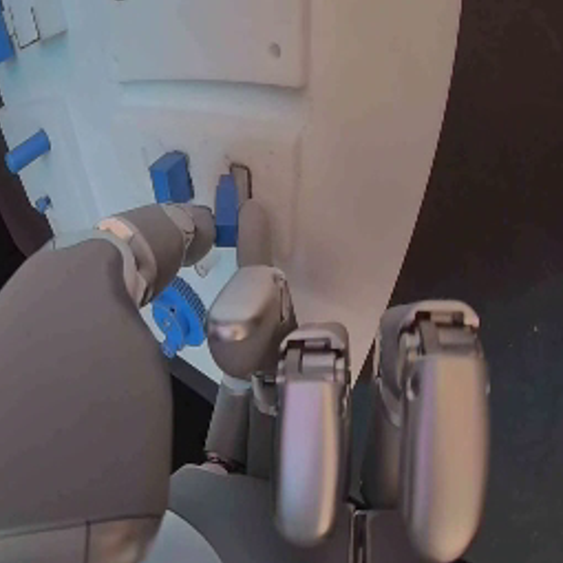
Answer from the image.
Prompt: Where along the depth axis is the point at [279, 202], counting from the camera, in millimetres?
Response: It's about 135mm away.

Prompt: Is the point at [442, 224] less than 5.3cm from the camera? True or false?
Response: false

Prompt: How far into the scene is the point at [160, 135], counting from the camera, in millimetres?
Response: Roughly 141mm from the viewpoint.

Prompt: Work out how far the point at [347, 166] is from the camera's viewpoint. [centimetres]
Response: Maybe 11.9cm.

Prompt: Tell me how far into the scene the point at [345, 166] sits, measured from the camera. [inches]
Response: That's 4.7in.

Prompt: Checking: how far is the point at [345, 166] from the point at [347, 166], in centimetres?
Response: Somewhere around 0.1cm.

